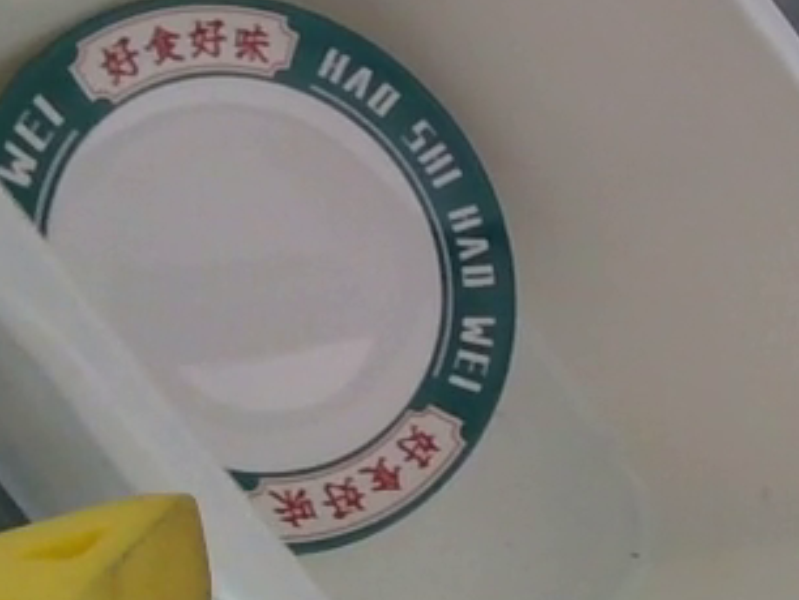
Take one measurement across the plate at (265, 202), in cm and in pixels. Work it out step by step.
Actual size ≈ 18.1 cm
Edges: (116, 9), (466, 458)
Size in the image = √((466 − 116)² + (458 − 9)²) = 569 px
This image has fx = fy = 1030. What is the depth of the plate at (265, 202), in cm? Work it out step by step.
Distance = focal length × actual size ÷ size in the image = 1030 × 18.1 ÷ 569 = 32.8 cm
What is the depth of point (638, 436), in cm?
42.7
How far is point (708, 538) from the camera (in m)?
0.406
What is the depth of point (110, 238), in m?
0.312
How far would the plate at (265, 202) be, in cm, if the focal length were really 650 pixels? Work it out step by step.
Distance = focal length × actual size ÷ size in the image = 650 × 18.1 ÷ 569 = 20.7 cm
